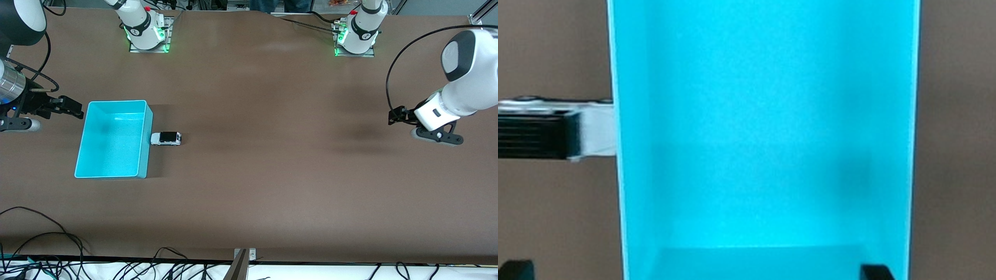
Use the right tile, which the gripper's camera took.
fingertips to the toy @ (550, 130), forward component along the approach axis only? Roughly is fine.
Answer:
I'd say 31 centimeters.
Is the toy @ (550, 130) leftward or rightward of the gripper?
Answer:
Going by the photo, left.
